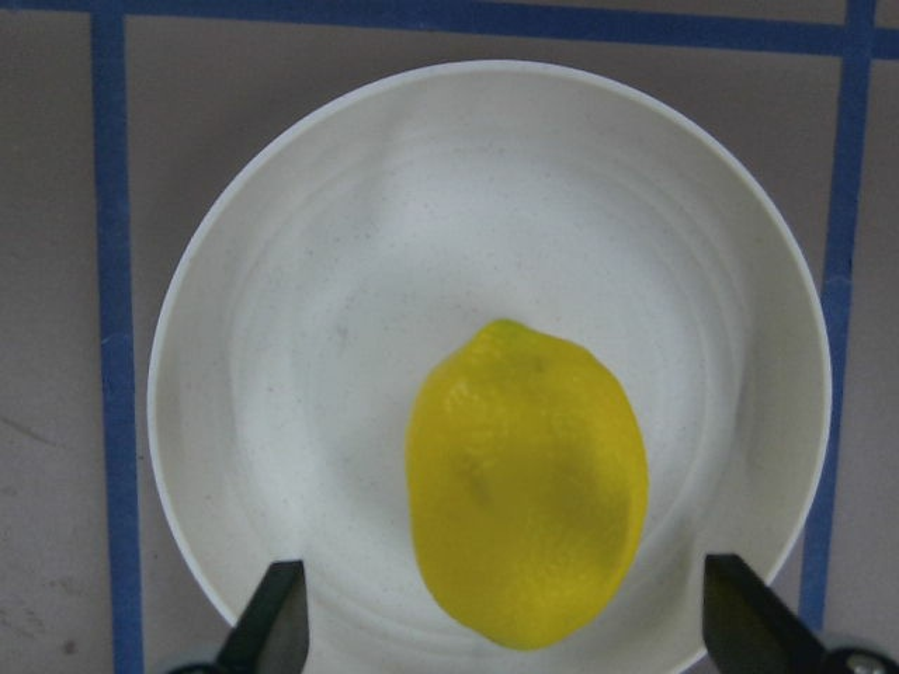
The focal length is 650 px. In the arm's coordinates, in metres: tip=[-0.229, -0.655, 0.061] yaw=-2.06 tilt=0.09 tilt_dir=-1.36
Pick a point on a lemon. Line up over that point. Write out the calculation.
Lemon: at (527, 485)
Where the gripper would land: (500, 572)
Error right in the image ~ 0.005 m
Error up in the image ~ 0.024 m
Image right, in the arm's axes = (cos(yaw), sin(yaw)) = (cos(-2.06), sin(-2.06)) = (-0.470, -0.883)
Image up, in the arm's axes = (-sin(yaw), cos(yaw)) = (0.883, -0.470)
Move = error right * image right + error up * image up = 0.005 * (-0.470, -0.883) + 0.024 * (0.883, -0.470) = (0.019, -0.016) m
Target = tip + move = (-0.229, -0.655) + (0.019, -0.016) = (-0.210, -0.671) m
Length of the move = sqrt(0.019**2 + (-0.016)**2) = 0.025 m
Lined up to begin with (within 0.02 m)? 0.025 >= 0.02, so no
